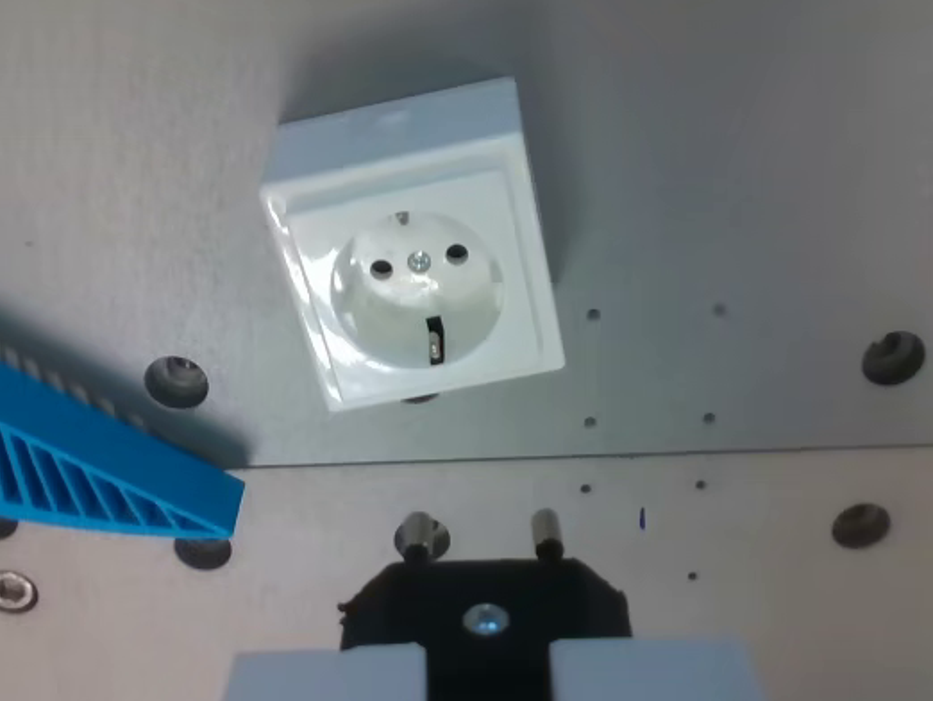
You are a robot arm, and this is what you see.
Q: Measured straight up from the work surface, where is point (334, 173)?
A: 4.2 cm
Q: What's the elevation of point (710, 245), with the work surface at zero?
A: 0.0 cm
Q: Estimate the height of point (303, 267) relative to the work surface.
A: 4.7 cm
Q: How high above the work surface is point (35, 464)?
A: 3.2 cm
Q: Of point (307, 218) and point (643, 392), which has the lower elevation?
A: point (643, 392)
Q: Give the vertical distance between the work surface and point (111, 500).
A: 3.0 cm
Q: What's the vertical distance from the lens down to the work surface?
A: 26.8 cm
